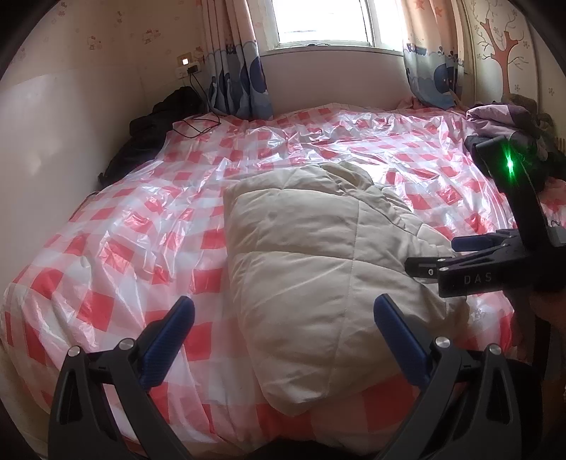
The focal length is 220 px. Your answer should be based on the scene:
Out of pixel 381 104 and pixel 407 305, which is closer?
pixel 407 305

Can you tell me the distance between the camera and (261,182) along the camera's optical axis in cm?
28.8

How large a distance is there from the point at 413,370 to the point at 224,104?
1.208 m

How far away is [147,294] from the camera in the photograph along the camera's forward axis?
0.296 metres

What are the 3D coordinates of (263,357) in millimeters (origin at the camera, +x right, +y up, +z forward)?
(-16, -95, 152)

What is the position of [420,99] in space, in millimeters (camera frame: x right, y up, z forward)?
(848, 852, 945)

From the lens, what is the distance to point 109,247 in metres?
0.294

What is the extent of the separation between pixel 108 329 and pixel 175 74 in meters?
1.295

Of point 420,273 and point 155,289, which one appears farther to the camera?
point 155,289

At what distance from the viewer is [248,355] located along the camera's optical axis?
0.227m

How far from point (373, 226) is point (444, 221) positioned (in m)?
0.277

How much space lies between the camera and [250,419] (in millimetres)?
164

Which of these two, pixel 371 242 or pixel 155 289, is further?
pixel 155 289

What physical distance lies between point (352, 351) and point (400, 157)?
0.640 metres

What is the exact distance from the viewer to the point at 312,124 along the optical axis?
2.912ft

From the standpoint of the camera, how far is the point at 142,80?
0.844m

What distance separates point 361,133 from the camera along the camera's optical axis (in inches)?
30.50

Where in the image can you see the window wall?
(332,81)
